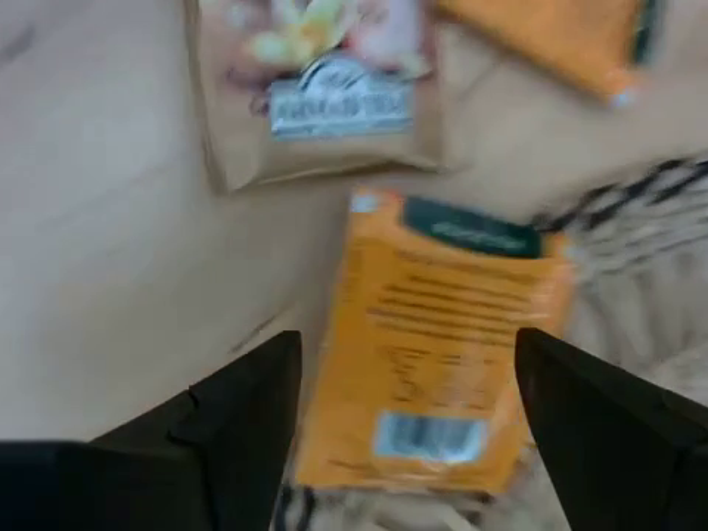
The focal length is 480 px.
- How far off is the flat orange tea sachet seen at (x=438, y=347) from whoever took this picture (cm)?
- 11.9 centimeters.
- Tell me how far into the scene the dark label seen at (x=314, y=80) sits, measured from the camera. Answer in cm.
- 11.0 centimeters.
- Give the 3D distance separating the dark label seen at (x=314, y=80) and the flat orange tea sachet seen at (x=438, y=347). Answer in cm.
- 7.0 centimeters.
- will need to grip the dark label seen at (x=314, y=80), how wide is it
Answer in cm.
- 1.9 centimeters.
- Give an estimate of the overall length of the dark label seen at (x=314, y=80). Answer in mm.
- 34 millimeters.
